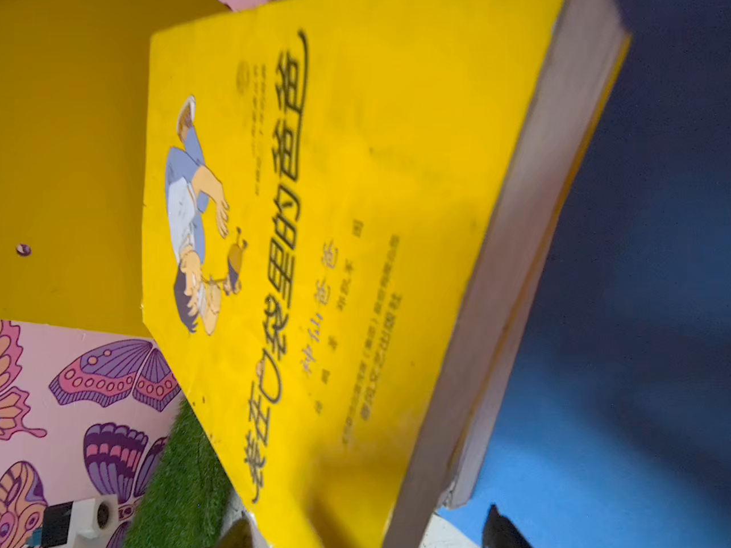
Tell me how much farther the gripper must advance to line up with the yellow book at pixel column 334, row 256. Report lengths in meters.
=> 0.028 m.
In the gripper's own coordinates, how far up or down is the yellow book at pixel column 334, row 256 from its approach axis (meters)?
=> Up: 0.059 m.
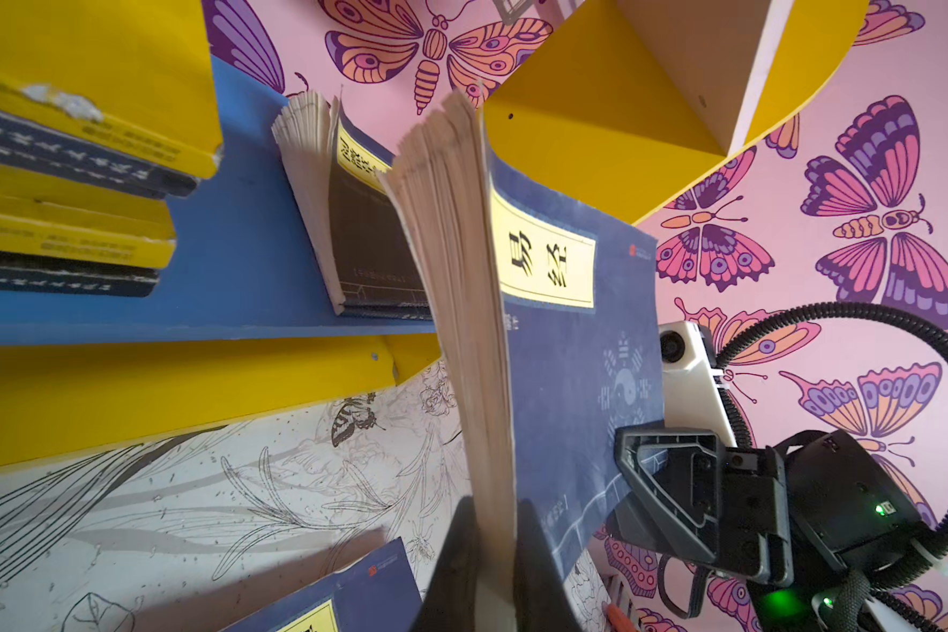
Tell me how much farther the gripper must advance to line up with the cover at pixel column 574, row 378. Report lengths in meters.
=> 0.060 m.
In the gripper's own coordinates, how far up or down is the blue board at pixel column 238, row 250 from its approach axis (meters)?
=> Up: 0.030 m.
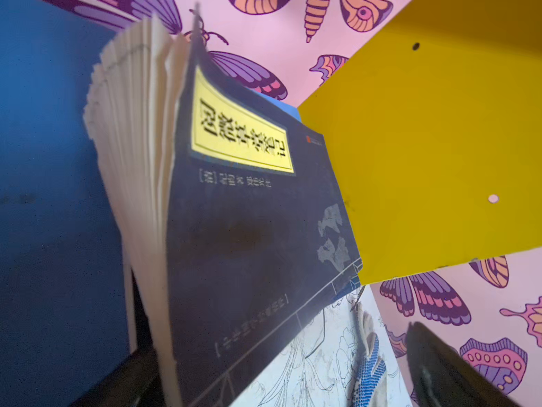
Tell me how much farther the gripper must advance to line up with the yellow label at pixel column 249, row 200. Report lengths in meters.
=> 0.051 m.
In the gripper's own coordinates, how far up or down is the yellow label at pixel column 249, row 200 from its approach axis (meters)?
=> Up: 0.032 m.
